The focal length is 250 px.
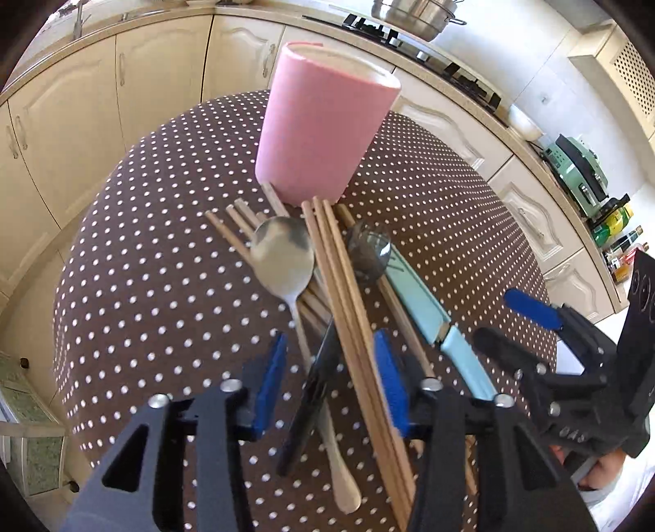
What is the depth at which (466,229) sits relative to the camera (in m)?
0.266

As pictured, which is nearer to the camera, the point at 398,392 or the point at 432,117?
the point at 398,392

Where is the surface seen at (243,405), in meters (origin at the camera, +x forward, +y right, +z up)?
(0.069, -0.028, -0.042)

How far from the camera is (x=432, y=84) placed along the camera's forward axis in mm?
499

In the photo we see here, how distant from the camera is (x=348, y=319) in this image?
0.137 m

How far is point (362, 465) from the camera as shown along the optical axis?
11.7 cm

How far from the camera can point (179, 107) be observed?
82.6 cm

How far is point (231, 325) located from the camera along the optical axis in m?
0.134

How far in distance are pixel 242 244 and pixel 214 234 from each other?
21 mm

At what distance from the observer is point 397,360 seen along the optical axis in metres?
0.093

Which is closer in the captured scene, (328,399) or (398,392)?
(398,392)

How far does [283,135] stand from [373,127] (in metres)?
0.060

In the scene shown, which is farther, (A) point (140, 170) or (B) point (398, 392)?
(A) point (140, 170)

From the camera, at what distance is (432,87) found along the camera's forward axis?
1.668 feet

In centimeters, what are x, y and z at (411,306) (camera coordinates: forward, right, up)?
(17.7, 6.0, -2.4)

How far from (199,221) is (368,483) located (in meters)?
0.204

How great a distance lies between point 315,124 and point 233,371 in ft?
0.488
